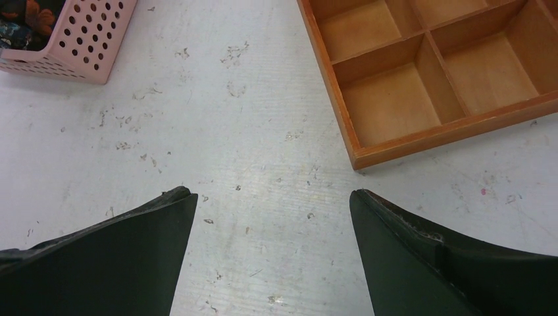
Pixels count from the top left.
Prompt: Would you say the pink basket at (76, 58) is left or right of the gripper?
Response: left

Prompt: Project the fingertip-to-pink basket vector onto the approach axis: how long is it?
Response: 211 millimetres

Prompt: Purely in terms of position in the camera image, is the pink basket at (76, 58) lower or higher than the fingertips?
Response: higher

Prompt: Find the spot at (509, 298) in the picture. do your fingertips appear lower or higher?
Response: higher

